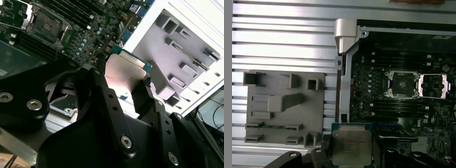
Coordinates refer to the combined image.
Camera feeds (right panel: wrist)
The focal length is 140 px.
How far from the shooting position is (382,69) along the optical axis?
0.377 meters

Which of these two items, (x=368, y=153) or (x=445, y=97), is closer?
(x=368, y=153)

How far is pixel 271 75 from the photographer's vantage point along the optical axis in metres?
0.395

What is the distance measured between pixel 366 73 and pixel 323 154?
30.0cm

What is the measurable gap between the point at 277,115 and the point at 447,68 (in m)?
0.487

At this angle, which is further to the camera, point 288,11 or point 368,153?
point 288,11

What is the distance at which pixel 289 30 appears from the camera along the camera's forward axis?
15.83 inches

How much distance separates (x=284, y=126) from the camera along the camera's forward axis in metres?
0.387

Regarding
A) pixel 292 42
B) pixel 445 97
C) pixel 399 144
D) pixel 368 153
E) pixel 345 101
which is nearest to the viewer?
pixel 368 153

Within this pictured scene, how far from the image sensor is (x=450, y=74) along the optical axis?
377 millimetres

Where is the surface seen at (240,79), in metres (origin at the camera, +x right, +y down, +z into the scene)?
(-0.302, -0.016, 0.403)

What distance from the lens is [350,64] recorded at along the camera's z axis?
244mm

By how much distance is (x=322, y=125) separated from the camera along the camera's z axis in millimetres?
394

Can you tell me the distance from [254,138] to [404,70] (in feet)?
1.461

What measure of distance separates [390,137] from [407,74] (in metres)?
0.176

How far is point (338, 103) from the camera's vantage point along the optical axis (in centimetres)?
38.2

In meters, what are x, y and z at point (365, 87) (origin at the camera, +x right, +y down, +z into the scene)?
(0.061, 0.005, 0.378)
